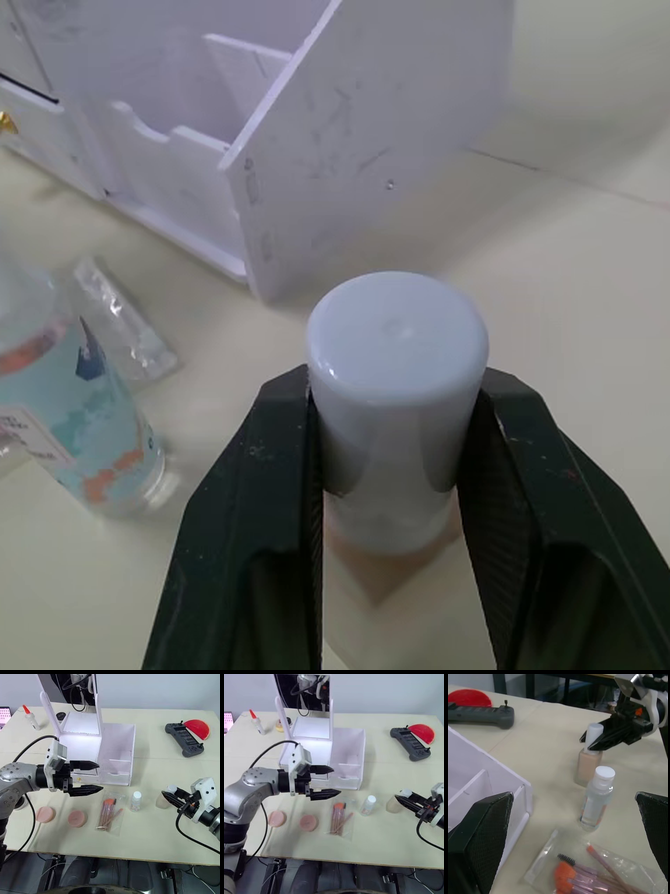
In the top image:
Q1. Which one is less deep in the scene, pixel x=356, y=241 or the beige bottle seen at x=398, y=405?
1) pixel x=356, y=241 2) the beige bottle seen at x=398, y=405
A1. 2

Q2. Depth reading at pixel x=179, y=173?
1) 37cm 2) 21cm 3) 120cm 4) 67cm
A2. 2

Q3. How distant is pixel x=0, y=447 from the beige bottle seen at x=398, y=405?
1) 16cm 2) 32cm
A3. 1

